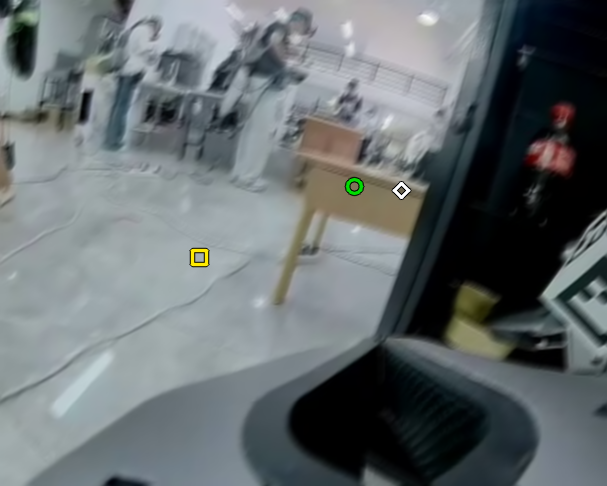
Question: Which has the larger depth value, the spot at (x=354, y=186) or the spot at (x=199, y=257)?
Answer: the spot at (x=199, y=257)

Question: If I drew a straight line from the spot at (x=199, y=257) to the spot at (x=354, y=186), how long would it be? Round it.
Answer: roughly 0.65 m

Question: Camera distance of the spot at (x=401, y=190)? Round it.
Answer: roughly 0.54 m

